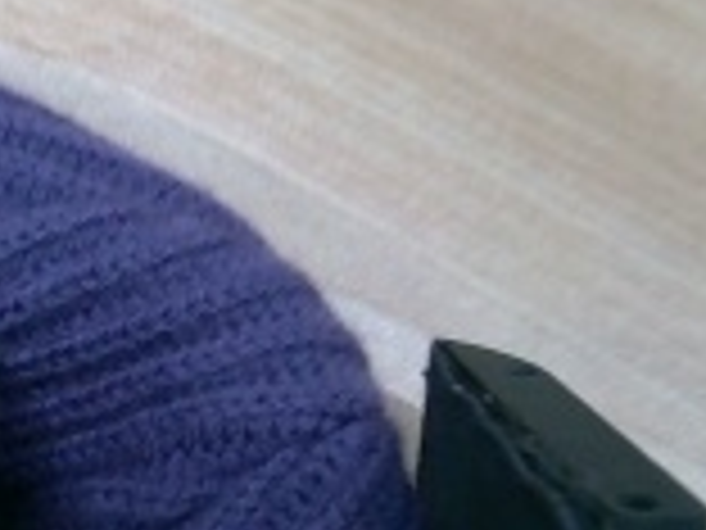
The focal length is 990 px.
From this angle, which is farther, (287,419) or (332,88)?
(332,88)

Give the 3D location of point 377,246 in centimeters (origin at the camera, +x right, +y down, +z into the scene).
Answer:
(0.3, -0.2, 13.0)

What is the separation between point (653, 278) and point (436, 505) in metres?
0.051

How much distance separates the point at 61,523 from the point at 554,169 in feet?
0.256

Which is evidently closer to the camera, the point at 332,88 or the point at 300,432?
the point at 300,432

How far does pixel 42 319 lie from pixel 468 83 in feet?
0.227

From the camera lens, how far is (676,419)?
128 mm

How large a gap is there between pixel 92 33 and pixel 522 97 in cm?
5.7

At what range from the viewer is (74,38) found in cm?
13.3

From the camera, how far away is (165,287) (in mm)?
95

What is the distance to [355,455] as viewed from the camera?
0.312 ft

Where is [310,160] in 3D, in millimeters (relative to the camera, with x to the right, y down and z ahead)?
(-6, -13, 132)

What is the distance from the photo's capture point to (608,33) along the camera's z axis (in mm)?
141

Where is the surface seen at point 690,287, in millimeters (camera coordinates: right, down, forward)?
(40, 3, 132)

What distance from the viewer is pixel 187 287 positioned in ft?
0.315

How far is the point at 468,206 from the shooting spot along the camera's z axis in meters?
0.132

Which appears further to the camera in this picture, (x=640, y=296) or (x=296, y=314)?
(x=640, y=296)

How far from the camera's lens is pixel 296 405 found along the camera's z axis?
95mm

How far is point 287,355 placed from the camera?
0.097m

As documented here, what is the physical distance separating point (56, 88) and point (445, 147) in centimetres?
5.2
